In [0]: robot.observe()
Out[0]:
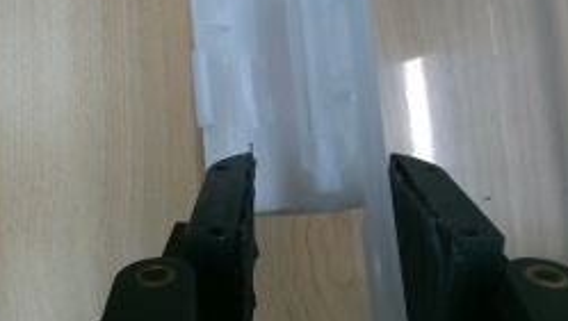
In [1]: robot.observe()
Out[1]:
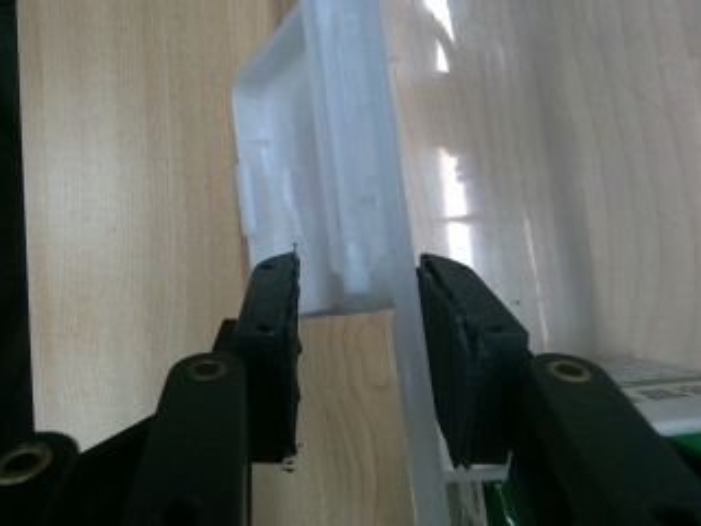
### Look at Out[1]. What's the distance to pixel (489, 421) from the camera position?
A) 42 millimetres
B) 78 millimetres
B)

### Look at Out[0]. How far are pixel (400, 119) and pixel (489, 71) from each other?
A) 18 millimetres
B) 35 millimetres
B)

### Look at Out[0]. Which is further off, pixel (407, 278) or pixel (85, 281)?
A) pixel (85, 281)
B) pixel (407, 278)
A)

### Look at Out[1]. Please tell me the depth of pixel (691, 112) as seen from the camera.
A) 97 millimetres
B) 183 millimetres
B)

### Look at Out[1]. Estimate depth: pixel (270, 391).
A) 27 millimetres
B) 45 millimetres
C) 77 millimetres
C)

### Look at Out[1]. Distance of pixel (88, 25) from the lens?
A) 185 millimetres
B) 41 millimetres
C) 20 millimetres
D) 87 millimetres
A)

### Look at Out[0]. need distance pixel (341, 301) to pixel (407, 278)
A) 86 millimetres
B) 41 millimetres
A)

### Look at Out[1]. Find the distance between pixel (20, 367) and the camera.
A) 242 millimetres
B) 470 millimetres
A)

